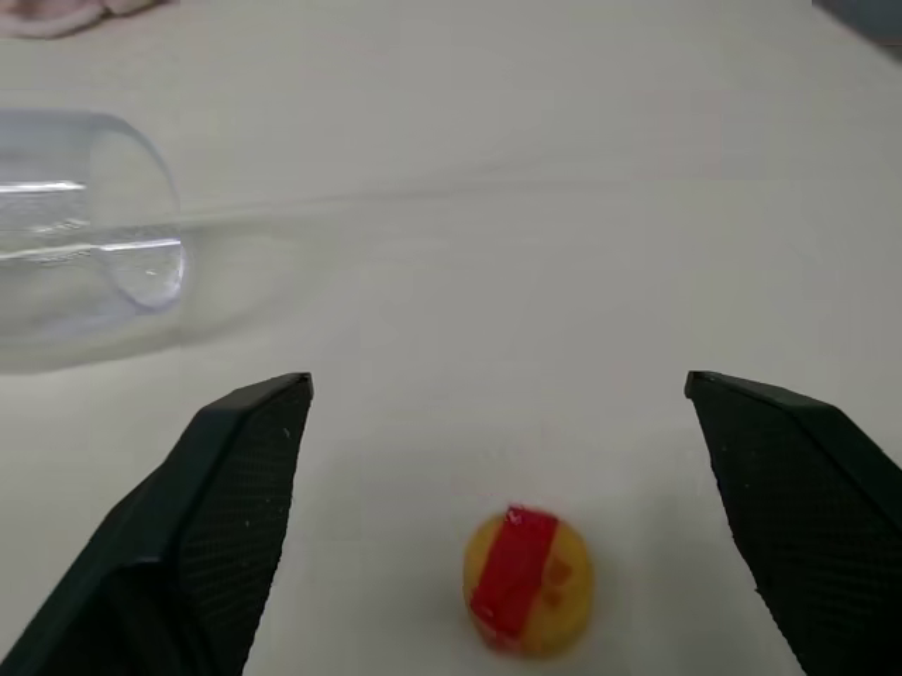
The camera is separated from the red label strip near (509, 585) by 4.5 in.
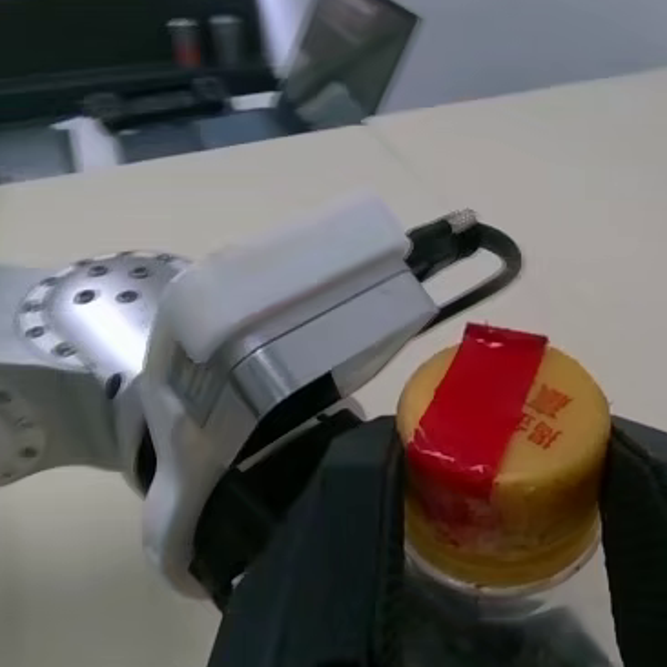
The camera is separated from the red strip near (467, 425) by 3.6 in.
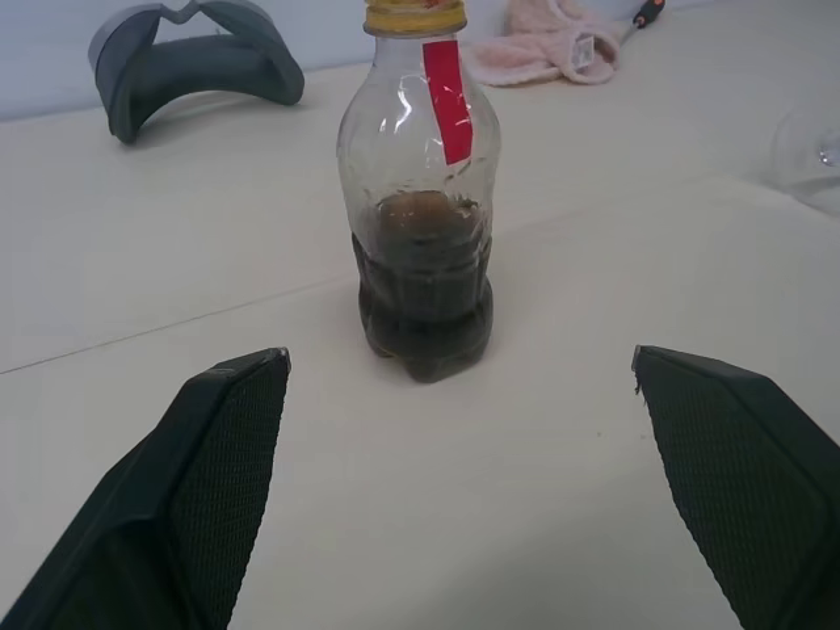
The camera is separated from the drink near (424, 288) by 8.3 in.
